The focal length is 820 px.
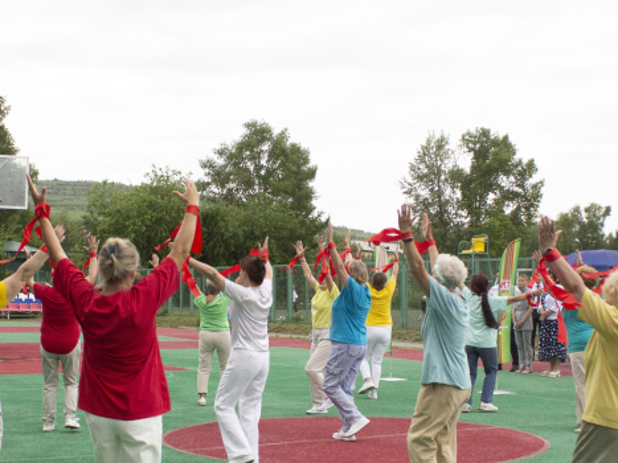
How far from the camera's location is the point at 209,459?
8.10 meters

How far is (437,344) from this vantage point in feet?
20.8

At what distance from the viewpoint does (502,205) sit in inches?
2888

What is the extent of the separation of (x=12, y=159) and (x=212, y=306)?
69.8ft

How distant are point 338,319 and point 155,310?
5.30m

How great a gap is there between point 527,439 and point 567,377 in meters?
7.94

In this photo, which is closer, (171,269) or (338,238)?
(171,269)

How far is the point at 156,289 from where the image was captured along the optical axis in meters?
4.24

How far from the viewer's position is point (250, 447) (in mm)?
7587

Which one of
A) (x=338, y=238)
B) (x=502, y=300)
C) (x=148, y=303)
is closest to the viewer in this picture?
(x=148, y=303)

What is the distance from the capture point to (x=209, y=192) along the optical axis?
2940 inches

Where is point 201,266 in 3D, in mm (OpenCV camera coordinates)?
(-856, 281, 6468)

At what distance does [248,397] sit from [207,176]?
68.1 metres

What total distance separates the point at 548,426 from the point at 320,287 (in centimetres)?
366

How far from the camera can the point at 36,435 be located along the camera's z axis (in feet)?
30.7

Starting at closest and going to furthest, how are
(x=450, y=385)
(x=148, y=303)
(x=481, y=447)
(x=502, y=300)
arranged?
(x=148, y=303) < (x=450, y=385) < (x=481, y=447) < (x=502, y=300)

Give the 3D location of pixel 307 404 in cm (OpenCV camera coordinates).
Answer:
(-3, 266, 1251)

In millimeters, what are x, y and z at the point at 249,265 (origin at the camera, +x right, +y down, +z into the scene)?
(-569, 323, 7745)

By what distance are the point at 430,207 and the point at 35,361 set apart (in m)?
57.8

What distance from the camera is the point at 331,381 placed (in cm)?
927

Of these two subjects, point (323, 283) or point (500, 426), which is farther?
point (323, 283)

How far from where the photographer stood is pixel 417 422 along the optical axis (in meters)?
6.26

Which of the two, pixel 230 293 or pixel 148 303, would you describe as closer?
pixel 148 303
